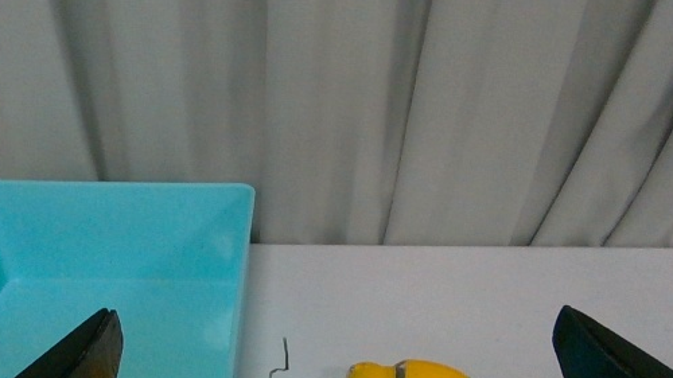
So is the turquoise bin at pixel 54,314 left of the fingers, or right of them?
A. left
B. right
A.
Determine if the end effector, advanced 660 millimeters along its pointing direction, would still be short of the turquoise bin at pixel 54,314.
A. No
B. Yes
A.
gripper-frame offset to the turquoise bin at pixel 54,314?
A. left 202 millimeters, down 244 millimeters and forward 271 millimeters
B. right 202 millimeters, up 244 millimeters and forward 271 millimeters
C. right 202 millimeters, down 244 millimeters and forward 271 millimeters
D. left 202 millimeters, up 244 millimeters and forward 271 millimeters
A.
